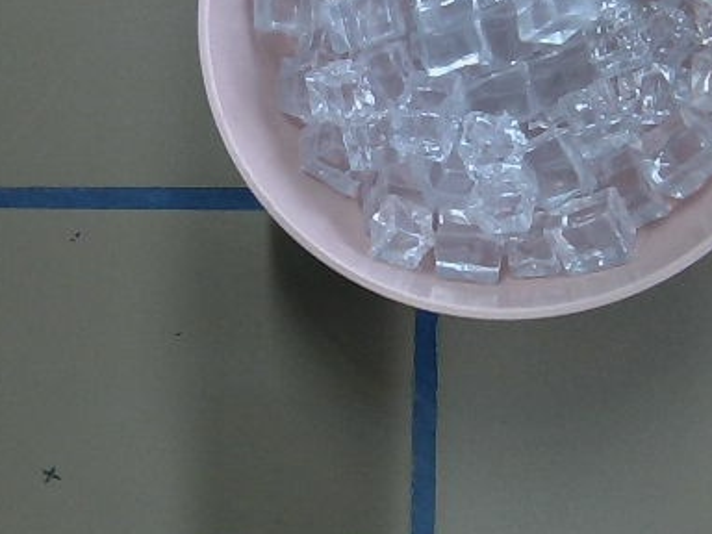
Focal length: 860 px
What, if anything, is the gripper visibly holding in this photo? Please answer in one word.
Nothing
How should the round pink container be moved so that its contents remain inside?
It should be kept level and lifted slowly so that the clear pieces do not spill.
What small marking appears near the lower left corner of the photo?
A dark cross-shaped mark
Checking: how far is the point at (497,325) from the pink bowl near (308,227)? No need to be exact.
0.11 m.
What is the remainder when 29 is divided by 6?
The remainder is five
